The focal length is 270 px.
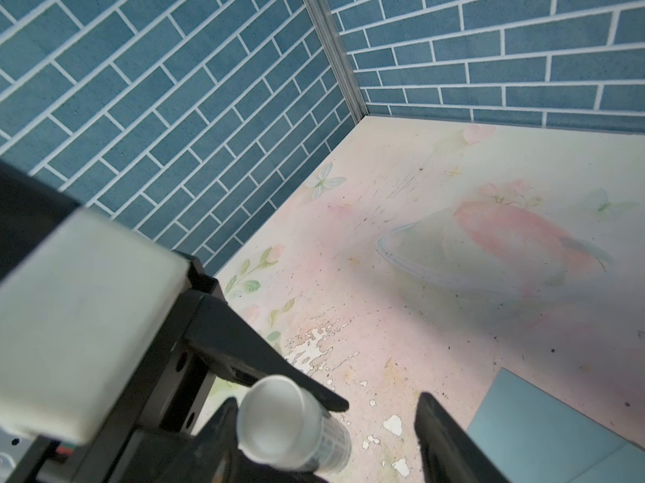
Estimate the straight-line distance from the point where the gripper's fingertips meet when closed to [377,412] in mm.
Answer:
261

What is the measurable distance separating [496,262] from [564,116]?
271mm

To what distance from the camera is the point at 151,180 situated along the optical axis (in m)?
0.56

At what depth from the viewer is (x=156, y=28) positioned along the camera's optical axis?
491 millimetres

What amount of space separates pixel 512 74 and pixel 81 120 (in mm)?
713

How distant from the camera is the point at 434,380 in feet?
0.98

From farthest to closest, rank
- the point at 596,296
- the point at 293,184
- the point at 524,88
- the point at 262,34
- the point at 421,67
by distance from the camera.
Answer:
the point at 293,184
the point at 262,34
the point at 421,67
the point at 524,88
the point at 596,296

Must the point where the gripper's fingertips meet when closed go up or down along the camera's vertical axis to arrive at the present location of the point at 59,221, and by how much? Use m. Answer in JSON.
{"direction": "up", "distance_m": 0.057}

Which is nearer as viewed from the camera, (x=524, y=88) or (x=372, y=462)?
(x=372, y=462)

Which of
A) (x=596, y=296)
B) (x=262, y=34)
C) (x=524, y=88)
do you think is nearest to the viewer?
(x=596, y=296)

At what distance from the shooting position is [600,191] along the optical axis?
0.34 meters

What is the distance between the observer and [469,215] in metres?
0.40

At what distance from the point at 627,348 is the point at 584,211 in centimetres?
15.9

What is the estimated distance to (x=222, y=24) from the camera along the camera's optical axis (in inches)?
21.41

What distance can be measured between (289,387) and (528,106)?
570 mm

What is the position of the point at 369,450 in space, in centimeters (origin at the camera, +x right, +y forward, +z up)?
(5.2, 29.0, -21.5)

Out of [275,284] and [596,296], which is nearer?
[596,296]

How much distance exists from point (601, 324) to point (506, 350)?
0.285 ft

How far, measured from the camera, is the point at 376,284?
16.15 inches

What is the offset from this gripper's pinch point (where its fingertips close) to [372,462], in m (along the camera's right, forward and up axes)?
(0.054, 0.190, -0.167)

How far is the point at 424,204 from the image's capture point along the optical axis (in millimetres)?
456

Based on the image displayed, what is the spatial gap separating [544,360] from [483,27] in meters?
0.45

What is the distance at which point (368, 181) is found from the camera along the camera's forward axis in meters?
0.56

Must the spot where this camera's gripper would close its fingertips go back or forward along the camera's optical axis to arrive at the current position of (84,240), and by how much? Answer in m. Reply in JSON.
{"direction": "back", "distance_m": 0.048}

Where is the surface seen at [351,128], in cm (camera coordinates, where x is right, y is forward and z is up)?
(8.6, 79.9, 30.3)

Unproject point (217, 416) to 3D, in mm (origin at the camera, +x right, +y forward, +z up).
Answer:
(-31, 80, -49)
